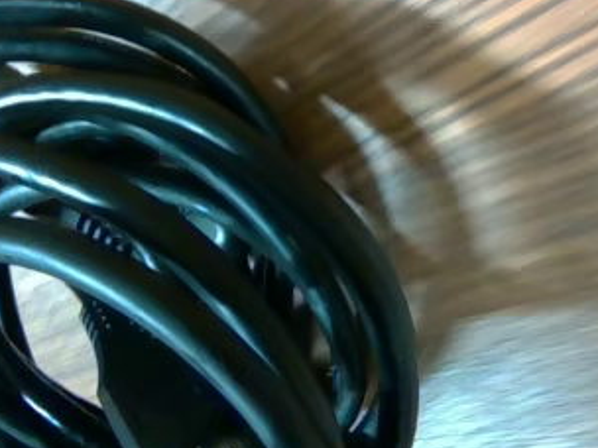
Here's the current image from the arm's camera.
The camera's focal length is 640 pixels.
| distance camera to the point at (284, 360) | 7.7 cm |
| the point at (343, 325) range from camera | 8.8 cm |
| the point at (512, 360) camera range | 10.3 cm |
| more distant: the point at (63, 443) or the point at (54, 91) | the point at (63, 443) |
